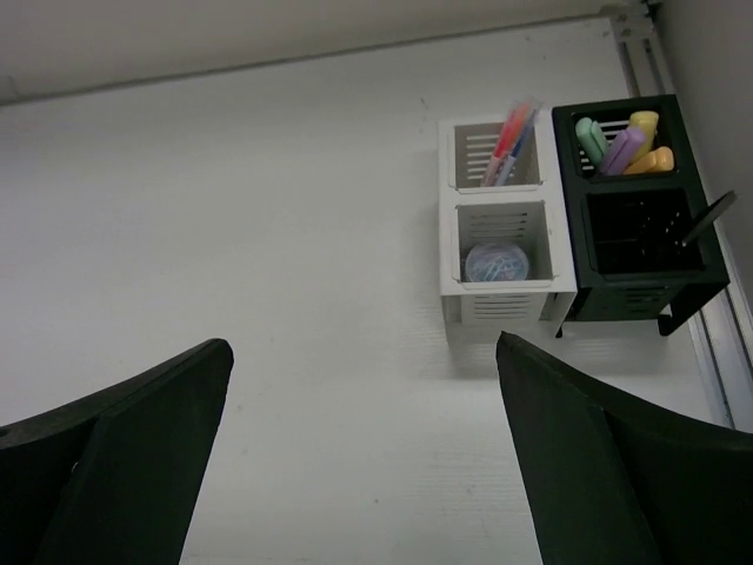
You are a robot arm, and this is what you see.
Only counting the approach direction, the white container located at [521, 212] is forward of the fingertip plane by 0.231 m.
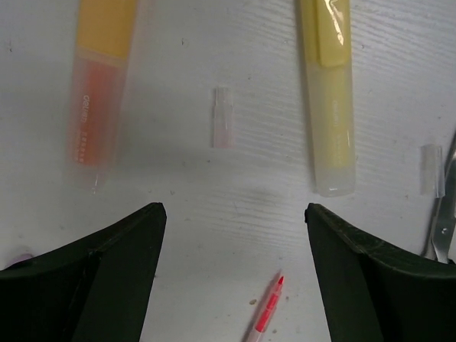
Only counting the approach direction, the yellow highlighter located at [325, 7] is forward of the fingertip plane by 0.070 m.
